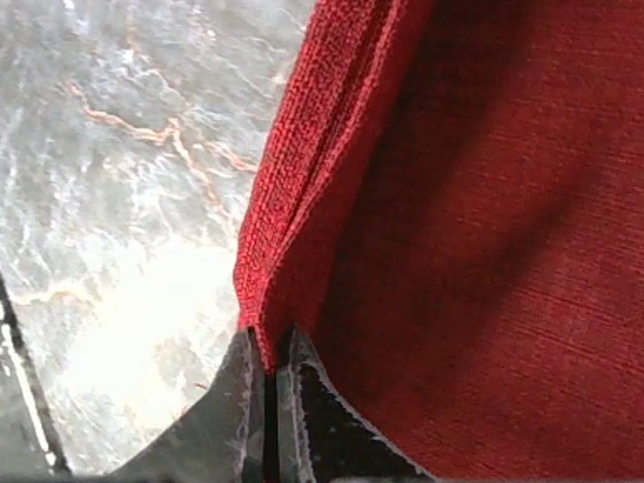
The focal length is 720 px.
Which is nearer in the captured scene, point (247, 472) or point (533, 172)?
point (247, 472)

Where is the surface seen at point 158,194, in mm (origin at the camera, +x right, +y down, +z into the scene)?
(-49, -14, 216)

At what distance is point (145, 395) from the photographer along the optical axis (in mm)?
217

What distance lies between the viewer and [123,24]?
0.754 feet

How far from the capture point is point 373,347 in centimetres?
16.4

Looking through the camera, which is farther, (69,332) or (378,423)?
(69,332)

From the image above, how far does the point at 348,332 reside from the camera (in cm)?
16.7

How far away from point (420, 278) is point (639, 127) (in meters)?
0.052

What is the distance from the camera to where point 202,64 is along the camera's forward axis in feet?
0.674

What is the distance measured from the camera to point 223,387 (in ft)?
0.355

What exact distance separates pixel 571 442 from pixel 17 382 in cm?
20.6

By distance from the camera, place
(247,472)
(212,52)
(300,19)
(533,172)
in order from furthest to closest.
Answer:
1. (212,52)
2. (300,19)
3. (533,172)
4. (247,472)

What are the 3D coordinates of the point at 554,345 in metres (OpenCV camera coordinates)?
(0.046, 0.021, 0.145)

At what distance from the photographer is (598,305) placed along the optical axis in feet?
0.462

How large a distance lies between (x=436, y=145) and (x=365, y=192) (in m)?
0.019

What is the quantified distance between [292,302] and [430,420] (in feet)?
0.139

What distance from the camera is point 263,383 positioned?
4.41 inches

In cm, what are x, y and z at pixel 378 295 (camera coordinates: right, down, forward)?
(1.3, 1.2, 16.3)

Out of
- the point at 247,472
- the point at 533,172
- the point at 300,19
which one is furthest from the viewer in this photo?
the point at 300,19

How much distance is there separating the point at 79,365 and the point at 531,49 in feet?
0.576

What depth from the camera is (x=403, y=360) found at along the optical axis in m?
0.161

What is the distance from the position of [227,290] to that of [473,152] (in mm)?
79
